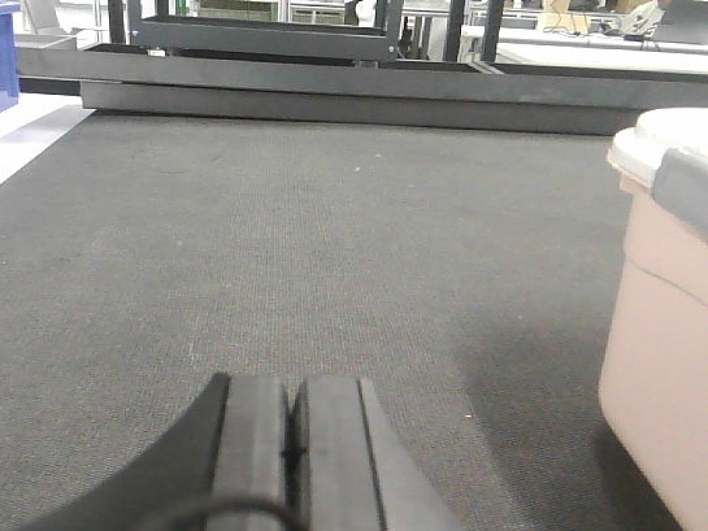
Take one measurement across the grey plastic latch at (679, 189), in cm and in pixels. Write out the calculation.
Physical size ≈ 2.6 cm
Edge pixels: (679, 148), (679, 218)
Size in the image = 218 - 148 = 70 px
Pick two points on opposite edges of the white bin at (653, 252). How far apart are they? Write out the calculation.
Physical size ≈ 17.2 cm
Edge pixels: (653, 111), (653, 486)
Size in the image = 486 - 111 = 375 px
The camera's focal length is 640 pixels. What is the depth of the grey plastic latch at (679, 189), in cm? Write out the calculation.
Distance from the camera = focal length · physical size / size in the image = 640 · 2.6 / 70 = 23.8 cm
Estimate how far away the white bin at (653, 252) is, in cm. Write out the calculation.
Distance from the camera = focal length · physical size / size in the image = 640 · 17.2 / 375 = 29.4 cm
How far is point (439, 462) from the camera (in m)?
0.314
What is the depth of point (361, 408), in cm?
10.4
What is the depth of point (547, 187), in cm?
73.1
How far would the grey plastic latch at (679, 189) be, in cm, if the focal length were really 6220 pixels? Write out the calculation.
Distance from the camera = focal length · physical size / size in the image = 6220 · 2.6 / 70 = 231.0 cm
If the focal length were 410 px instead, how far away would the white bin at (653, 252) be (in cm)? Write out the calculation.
Distance from the camera = focal length · physical size / size in the image = 410 · 17.2 / 375 = 18.8 cm
